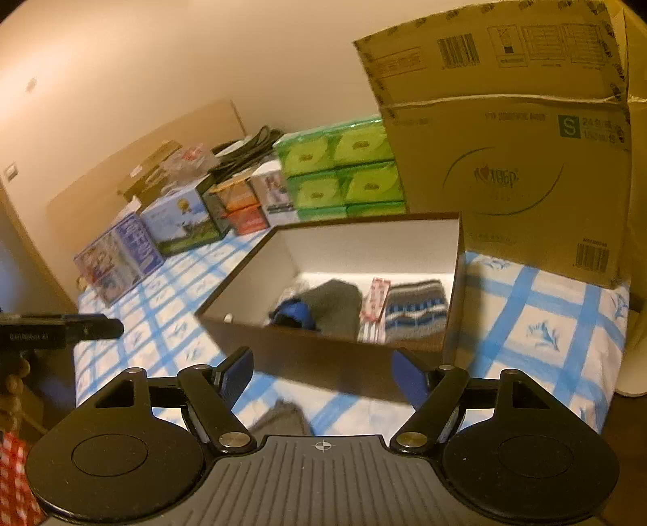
Is it the case that point (377, 110) lies farther from the camera than point (578, 345)? (Y/N)
Answer:
Y
Is it the case that point (309, 238) lies farther from the camera than point (528, 135)? (Y/N)
Answer:
Y
Is it the case that point (117, 361) lies farther from the camera than point (348, 353)? (Y/N)
Answer:
Y
Find the depth of point (208, 338). Report lengths in inches. Round it.
Answer:
22 in
